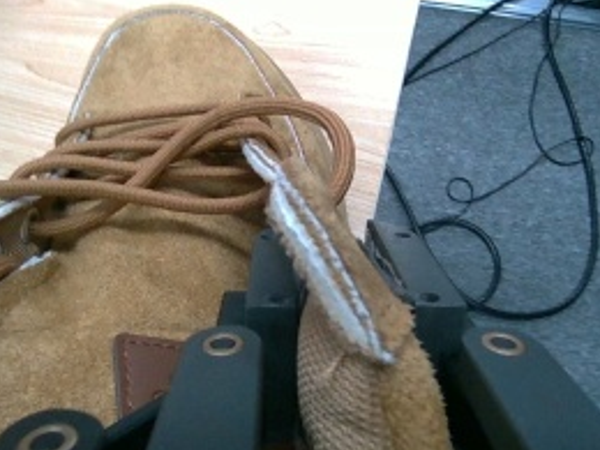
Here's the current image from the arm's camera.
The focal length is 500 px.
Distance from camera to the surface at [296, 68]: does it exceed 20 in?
no
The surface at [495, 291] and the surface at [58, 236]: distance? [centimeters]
86.8 cm
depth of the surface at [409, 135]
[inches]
41.0 in
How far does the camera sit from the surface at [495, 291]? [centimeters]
89.4 cm
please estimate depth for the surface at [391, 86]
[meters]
0.266 m
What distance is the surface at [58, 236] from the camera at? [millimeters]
141 mm
